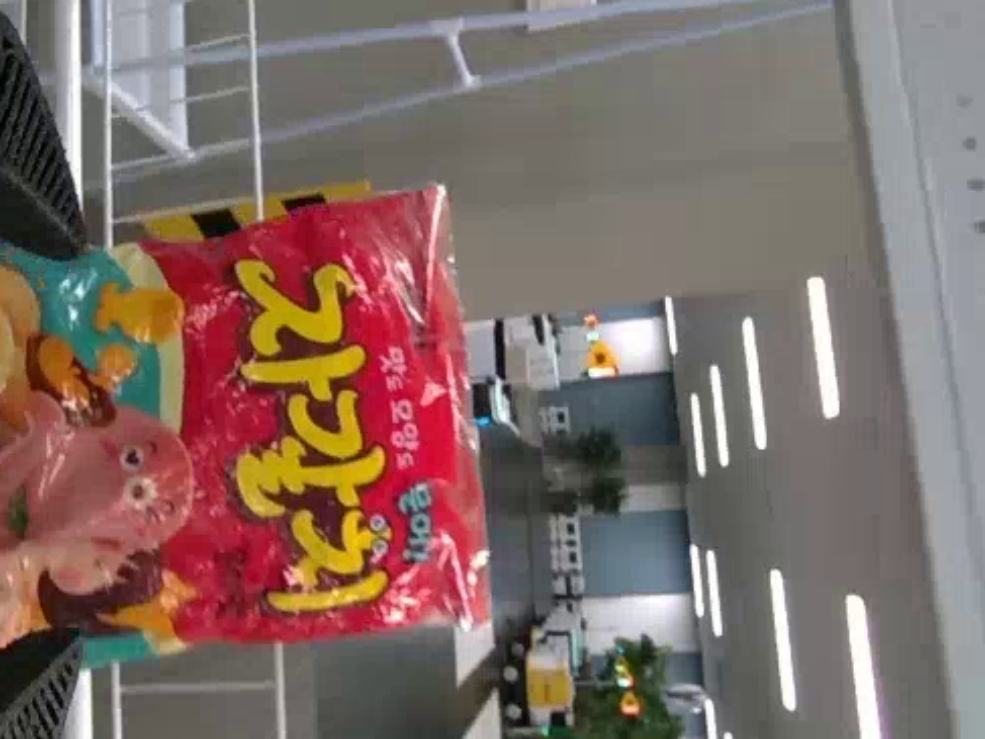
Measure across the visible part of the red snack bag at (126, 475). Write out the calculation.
Physical span ≈ 13.8 cm
Opposite edges: (99, 253), (149, 653)
Span in pixels = √((149 − 99)² + (653 − 253)²) = 403 px
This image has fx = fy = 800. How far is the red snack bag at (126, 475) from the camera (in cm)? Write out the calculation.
Distance = focal length × physical span / span in pixels = 800 × 13.8 / 403 = 27.4 cm
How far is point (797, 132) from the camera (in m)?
1.251
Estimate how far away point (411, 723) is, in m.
4.567
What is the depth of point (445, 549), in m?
0.304
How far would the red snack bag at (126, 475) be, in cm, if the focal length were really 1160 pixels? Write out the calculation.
Distance = focal length × physical span / span in pixels = 1160 × 13.8 / 403 = 39.7 cm
